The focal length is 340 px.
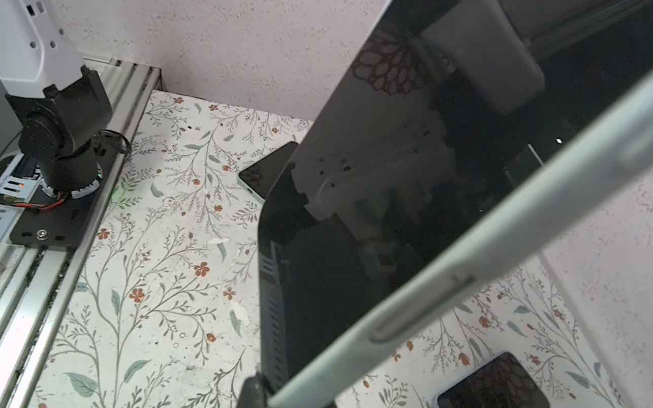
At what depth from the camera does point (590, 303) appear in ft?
1.991

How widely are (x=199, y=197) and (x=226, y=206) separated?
0.042 metres

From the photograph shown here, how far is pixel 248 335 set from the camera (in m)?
0.382

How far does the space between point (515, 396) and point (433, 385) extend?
10.2 centimetres

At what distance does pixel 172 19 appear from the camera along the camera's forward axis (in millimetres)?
595

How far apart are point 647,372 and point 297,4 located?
0.754 meters

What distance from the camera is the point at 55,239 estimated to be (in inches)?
14.35

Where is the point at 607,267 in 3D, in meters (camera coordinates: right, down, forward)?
(0.441, 0.094, 0.595)

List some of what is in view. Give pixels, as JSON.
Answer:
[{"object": "screen", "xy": [411, 172]}, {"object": "pale blue phone case", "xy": [543, 203]}]

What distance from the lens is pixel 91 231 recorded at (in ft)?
1.290

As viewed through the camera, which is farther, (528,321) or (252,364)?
(528,321)

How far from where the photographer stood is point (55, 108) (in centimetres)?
31.3

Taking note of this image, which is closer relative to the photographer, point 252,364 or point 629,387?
point 252,364

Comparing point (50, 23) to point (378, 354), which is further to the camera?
point (50, 23)

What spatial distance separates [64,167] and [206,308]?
230 millimetres

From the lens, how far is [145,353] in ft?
1.093

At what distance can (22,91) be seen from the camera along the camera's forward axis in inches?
11.84

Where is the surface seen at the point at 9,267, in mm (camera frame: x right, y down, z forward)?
(-347, 65, 335)
